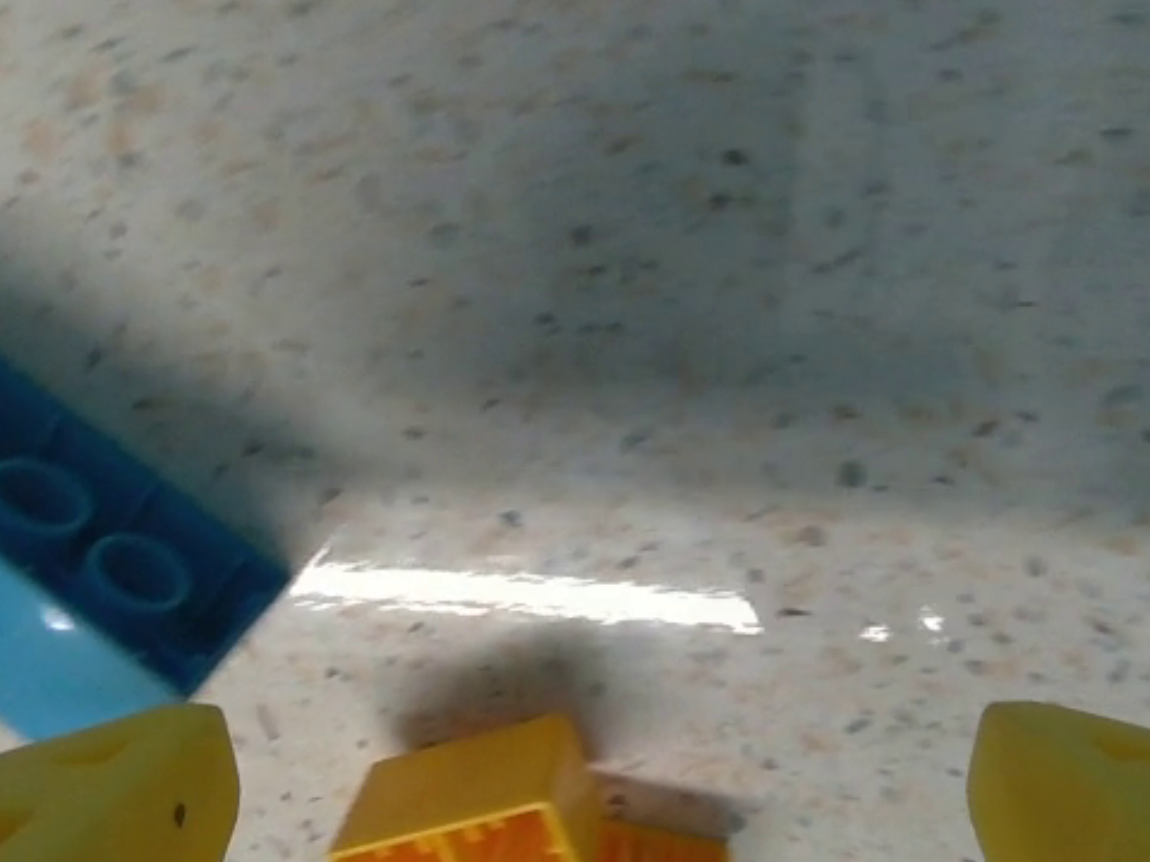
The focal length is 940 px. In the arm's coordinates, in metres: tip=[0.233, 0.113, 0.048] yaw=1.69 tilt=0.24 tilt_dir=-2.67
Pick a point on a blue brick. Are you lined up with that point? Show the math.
Blue brick: at (10, 537)
Where the gripper would land: (622, 582)
Error right in the picture ≈ -0.072 m
Error up in the picture ≈ 0.015 m
Picture right, in the arm's axes = (cos(yaw), sin(yaw)) = (cos(1.69), sin(1.69)) = (-0.119, 0.993)
Picture up, in the arm's axes = (-sin(yaw), cos(yaw)) = (-0.993, -0.119)
Move = error right × picture right + error up × picture up = -0.072 × (-0.119, 0.993) + 0.015 × (-0.993, -0.119) = (-0.006, -0.073) m
New position = tip + move = (0.233, 0.113) + (-0.006, -0.073) = (0.227, 0.040) m
Length of the move = √((-0.006)² + (-0.073)²) = 0.073 m
Lined up (within 0.02 m)? 0.073 ≥ 0.02, so no
